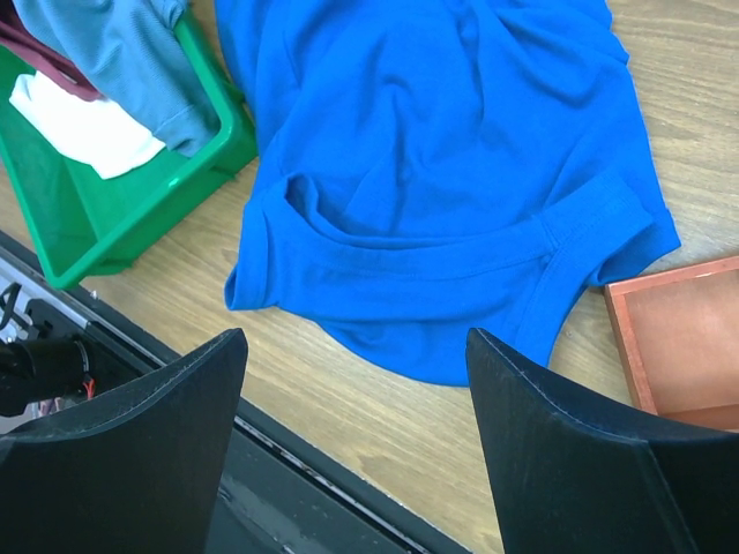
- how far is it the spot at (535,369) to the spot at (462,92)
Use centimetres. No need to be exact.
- 26 cm
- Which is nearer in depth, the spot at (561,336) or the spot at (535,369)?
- the spot at (535,369)
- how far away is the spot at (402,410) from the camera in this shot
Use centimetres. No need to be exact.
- 35 cm
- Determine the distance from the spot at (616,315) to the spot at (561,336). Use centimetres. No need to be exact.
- 6 cm
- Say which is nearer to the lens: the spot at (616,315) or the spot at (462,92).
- the spot at (616,315)
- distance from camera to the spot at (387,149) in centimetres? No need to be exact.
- 34 cm
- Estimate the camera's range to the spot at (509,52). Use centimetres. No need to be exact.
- 29 cm
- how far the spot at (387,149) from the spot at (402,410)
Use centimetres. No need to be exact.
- 20 cm
